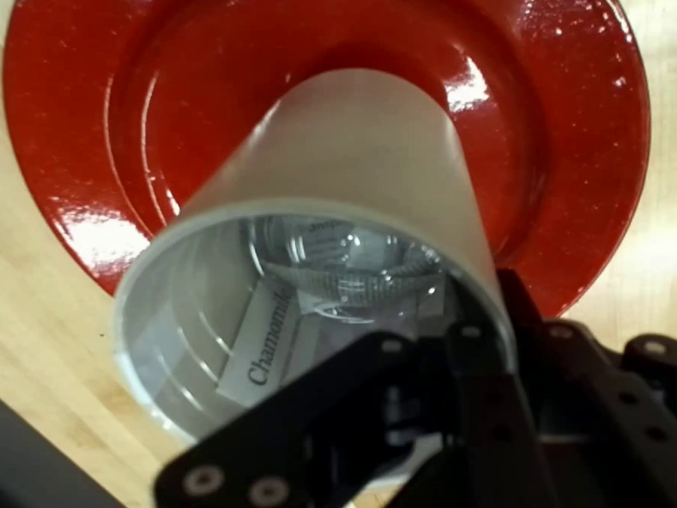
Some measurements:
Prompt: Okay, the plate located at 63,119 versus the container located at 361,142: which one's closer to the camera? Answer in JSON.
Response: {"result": "container"}

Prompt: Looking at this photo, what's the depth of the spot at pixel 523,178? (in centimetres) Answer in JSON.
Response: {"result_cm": 23.3}

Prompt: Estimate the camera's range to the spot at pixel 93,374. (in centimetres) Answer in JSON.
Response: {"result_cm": 38.0}

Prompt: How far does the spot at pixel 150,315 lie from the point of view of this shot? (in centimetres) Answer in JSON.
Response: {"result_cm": 15.9}

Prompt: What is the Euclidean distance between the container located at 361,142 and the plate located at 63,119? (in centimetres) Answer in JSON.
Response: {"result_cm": 14.2}

